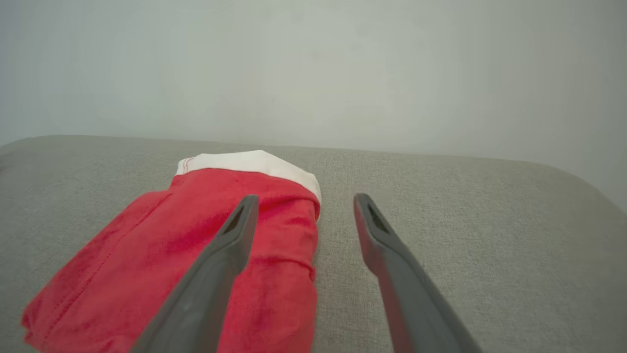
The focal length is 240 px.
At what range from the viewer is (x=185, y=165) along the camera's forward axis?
0.213 m

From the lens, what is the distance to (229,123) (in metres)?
0.537

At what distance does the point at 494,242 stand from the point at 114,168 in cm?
47.3

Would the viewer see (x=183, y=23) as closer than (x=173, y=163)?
No

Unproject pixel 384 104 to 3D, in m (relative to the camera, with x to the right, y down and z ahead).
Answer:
(0.137, -0.172, 0.457)

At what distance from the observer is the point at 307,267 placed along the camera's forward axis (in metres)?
0.156

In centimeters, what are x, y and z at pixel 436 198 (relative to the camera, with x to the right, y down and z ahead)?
(14.0, 0.5, 26.9)

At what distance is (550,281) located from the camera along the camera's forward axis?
0.618ft

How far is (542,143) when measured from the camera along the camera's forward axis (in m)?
0.445

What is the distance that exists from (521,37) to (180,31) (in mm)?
588

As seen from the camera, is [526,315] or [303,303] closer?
[303,303]

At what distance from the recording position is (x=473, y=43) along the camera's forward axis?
376 mm

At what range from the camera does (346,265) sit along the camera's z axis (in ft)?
0.662

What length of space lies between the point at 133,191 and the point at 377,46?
0.427 metres

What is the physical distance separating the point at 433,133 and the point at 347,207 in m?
0.323

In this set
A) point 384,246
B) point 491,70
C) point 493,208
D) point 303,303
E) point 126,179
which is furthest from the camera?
point 491,70

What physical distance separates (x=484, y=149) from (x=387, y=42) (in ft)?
0.930

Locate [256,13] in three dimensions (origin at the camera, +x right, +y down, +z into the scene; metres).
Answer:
(-0.096, -0.310, 0.405)

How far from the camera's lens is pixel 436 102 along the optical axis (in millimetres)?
437

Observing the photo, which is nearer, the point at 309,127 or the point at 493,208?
the point at 493,208

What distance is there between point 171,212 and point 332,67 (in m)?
0.383

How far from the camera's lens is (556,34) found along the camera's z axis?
1.140 ft

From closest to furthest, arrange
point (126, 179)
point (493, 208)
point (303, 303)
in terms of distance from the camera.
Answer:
1. point (303, 303)
2. point (493, 208)
3. point (126, 179)
